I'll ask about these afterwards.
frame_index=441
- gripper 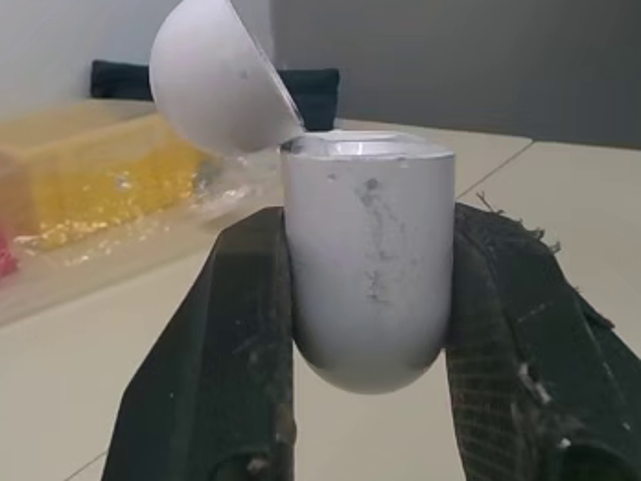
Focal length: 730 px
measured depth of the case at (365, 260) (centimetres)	8
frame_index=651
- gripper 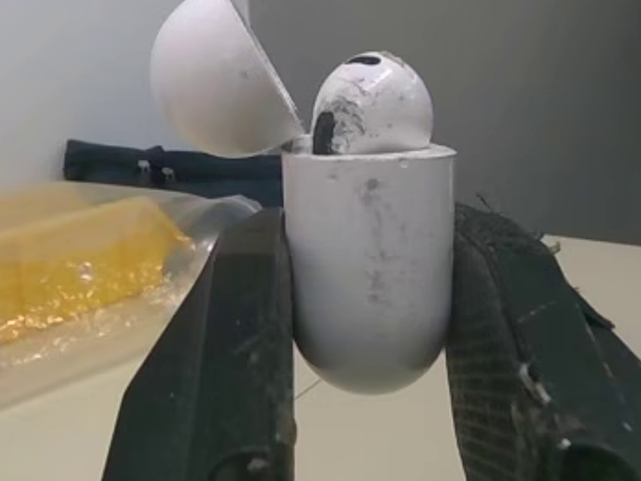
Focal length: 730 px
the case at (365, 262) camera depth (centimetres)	8
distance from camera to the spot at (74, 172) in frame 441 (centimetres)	49
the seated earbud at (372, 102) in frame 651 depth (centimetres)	8
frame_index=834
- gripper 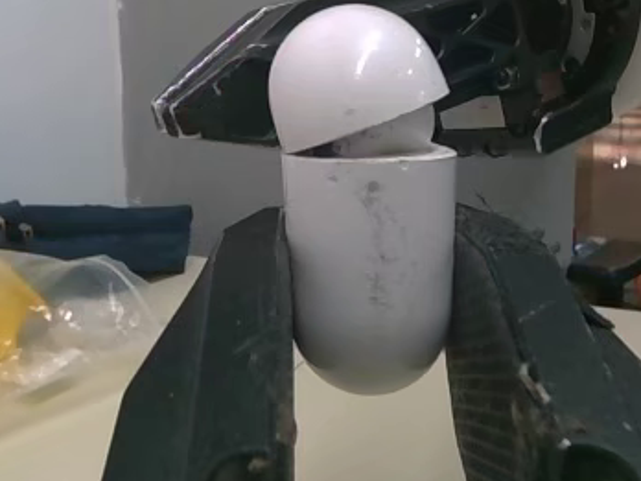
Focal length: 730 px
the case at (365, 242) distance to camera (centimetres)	8
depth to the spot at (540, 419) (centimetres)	6
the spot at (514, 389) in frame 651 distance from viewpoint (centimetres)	7
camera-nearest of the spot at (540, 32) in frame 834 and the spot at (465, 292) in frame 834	spot at (465, 292) in frame 834
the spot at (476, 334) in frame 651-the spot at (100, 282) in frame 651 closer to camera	spot at (476, 334) in frame 651
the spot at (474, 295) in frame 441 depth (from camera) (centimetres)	8
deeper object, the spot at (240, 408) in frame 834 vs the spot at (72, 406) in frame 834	spot at (72, 406) in frame 834
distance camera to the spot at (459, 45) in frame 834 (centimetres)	14
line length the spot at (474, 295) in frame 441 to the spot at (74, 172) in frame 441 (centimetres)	46
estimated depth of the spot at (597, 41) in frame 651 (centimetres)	85
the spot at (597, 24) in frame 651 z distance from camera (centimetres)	84
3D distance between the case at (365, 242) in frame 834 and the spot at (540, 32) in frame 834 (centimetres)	9
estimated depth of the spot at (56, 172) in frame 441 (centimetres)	49
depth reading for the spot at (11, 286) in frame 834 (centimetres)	49
